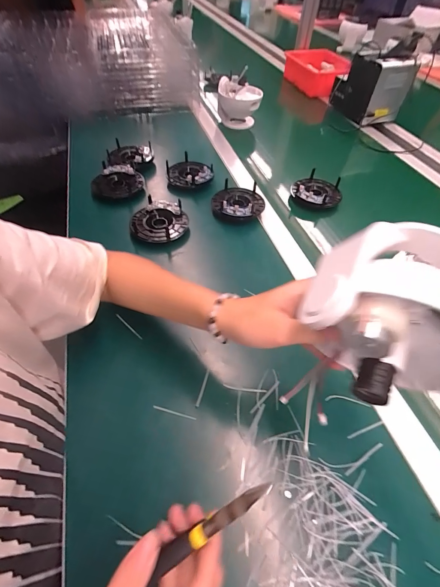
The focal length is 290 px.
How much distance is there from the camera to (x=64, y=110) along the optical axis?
78.6 cm

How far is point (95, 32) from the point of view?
885mm

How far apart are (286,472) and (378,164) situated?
86.1cm

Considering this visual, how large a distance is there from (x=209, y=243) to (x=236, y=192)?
0.12 m

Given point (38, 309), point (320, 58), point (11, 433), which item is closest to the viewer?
point (11, 433)

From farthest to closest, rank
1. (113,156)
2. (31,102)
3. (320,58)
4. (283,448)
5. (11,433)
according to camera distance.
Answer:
(320,58) → (31,102) → (113,156) → (283,448) → (11,433)

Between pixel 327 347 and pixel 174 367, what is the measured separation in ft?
0.66

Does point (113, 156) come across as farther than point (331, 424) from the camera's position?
Yes

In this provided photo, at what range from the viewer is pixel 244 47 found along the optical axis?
4.653 ft

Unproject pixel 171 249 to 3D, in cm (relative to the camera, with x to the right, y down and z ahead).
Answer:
(-8.3, -7.5, 49.1)

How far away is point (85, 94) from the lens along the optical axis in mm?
771

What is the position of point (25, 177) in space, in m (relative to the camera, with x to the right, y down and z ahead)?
(-0.551, -0.328, 0.808)

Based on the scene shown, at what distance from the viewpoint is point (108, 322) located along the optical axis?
0.39 meters

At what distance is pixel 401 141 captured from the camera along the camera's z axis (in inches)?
31.84

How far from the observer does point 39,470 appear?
0.789ft

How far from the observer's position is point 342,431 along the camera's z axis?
32.0cm

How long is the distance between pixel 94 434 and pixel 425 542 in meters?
0.34

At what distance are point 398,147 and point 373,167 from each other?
7.8 cm

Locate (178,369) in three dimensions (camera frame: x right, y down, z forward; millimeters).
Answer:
(-54, 98, 370)

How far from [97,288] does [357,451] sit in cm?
33.9

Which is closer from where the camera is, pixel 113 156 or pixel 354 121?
pixel 113 156

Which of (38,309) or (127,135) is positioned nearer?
(38,309)

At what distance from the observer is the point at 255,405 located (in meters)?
0.34
